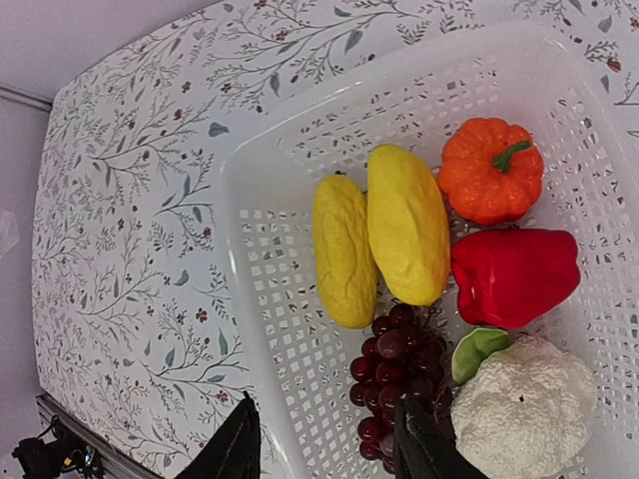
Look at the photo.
Looking at the orange pumpkin and the red pepper, the one lying farther from the gripper's fingertips is the orange pumpkin.
Vertical direction in the photo, the red pepper to the white cauliflower: down.
Horizontal direction the white cauliflower must be moved in the image to align with the gripper: left.
